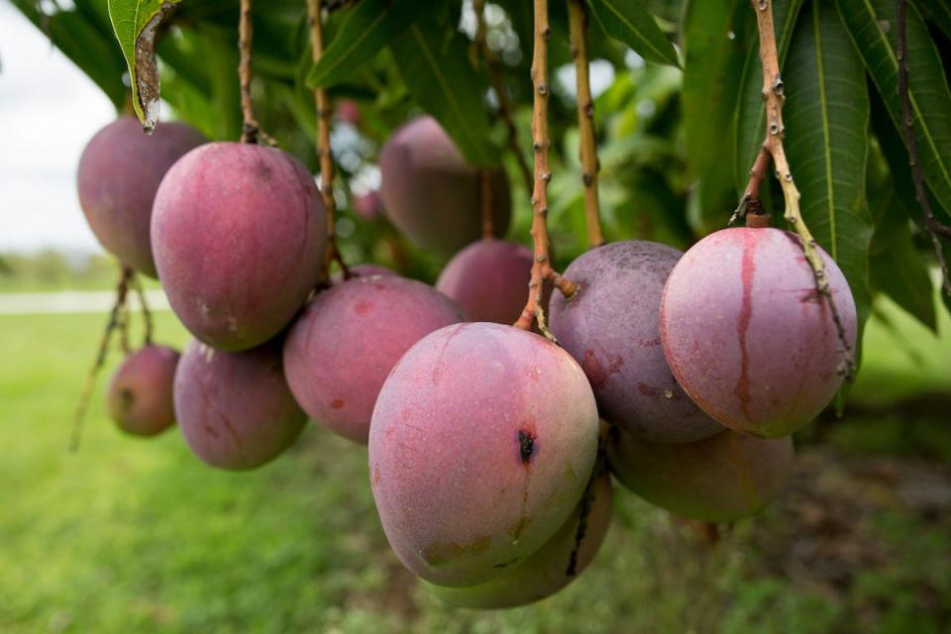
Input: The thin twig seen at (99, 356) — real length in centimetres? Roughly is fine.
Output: 11
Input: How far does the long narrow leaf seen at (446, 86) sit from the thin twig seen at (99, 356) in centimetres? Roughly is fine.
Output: 26
